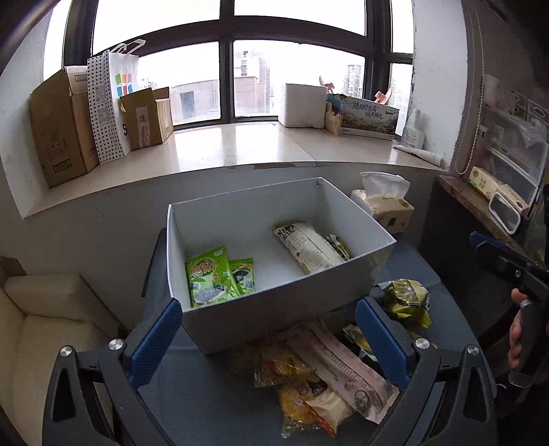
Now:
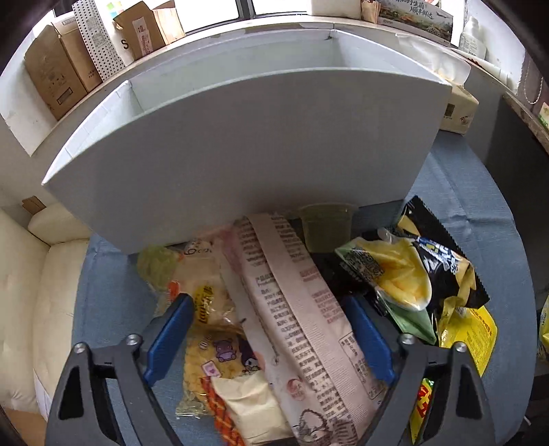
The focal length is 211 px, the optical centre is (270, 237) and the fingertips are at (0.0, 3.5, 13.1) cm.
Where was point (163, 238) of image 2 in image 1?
[238, 340]
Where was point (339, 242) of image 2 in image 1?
[341, 327]
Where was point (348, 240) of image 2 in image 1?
[345, 325]
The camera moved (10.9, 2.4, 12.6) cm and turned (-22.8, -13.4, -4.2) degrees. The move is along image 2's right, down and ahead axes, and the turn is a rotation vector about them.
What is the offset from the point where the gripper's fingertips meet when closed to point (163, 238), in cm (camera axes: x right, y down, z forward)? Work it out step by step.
Same point in image 1: (238, 340)
Lens distortion: small
With the camera's turn undone = (238, 340) rotated by (22.8, 13.4, 4.2) degrees = (285, 248)
Disparity in x = 285 - 163 = 122 px
Pixels from centre = 285 - 270 = 15 px
Depth = (focal length × move right - pixels from centre × move ahead) / disparity = (211 × 10.9 - 15 × 12.6) / 122 = (2299.9 - 189) / 122 = 2110.9 / 122 = 17.3 cm
Right of the camera ≈ -9.7 cm
Down from the camera ≈ 0.1 cm
Offset = (right, down, depth) - fingertips = (-9.7, 0.1, 17.3) - (0.0, 3.5, 13.1) = (-9.7, -3.4, 4.2) cm
Would the fingertips close on that exact spot? no
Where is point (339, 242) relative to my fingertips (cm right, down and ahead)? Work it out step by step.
Same point in image 1: (341, 327)
Lens distortion: too large to triangulate
Estimated depth ≈ 14.3 cm
Right of the camera = (x - centre x) × depth / focal length = (339 - 270) × 14.3 / 211 = 4.7 cm
Down from the camera = (y - centre y) × depth / focal length = (242 - 237) × 14.3 / 211 = 0.3 cm
Offset = (right, down, depth) - fingertips = (4.7, 0.3, 14.3) - (0.0, 3.5, 13.1) = (4.7, -3.2, 1.2) cm
Would the fingertips close on that exact spot? no
